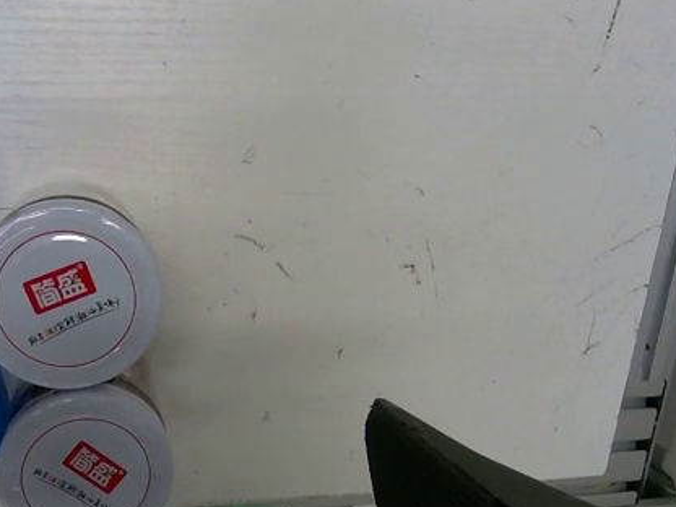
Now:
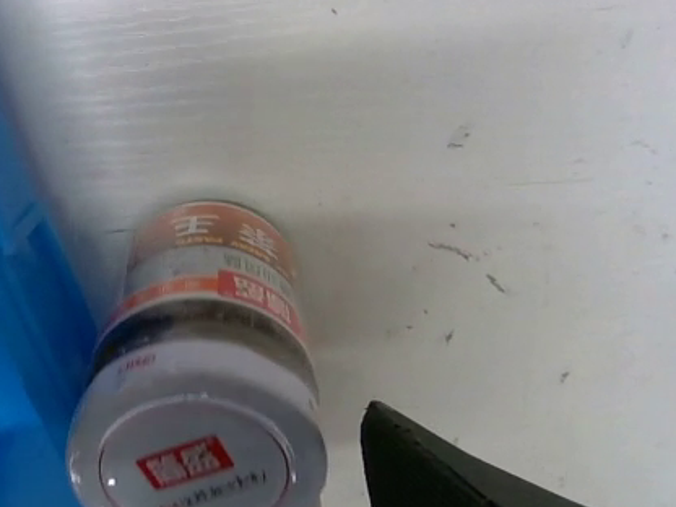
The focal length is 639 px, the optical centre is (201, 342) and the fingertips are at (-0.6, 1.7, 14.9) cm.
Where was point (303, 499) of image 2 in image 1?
[145, 328]
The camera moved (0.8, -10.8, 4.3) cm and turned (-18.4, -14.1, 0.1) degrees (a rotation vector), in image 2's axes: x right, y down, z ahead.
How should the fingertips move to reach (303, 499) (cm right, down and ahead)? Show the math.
Same point in image 1: (145, 328)
Lens distortion: small
With the camera's turn undone = (145, 328) rotated by (18.4, 14.1, -0.1) degrees = (306, 111)
Disparity in y = 111 - 499 = -388 px
Pixels from centre = 111 - 342 = -231 px
Depth = (focal length × move down - pixels from centre × move ahead) / disparity = (639 × (-10.8) - (-231) × 4.3) / (-388) = (-6901.2 - (-993.3)) / (-388) = -5907.9 / (-388) = 15.2 cm
Right of the camera = (x - centre x) × depth / focal length = (303 - 201) × 15.2 / 639 = 2.4 cm
Down from the camera = (y - centre y) × depth / focal length = (499 - 342) × 15.2 / 639 = 3.7 cm
Offset = (right, down, depth) - fingertips = (2.4, 3.7, 15.2) - (-0.6, 1.7, 14.9) = (3.0, 2.0, 0.3) cm
Between the fingers? maybe
